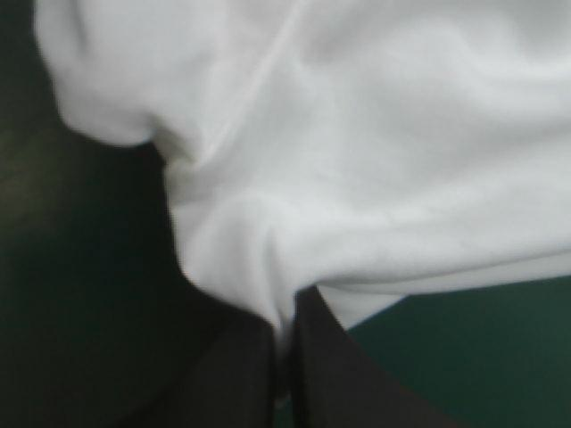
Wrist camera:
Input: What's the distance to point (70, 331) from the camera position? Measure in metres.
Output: ~0.116 metres
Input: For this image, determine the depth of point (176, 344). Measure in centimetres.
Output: ~12.2 centimetres
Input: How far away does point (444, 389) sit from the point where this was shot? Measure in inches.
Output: ~5.7 inches
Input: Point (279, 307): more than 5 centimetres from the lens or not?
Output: Yes
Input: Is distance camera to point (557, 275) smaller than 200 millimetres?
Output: Yes
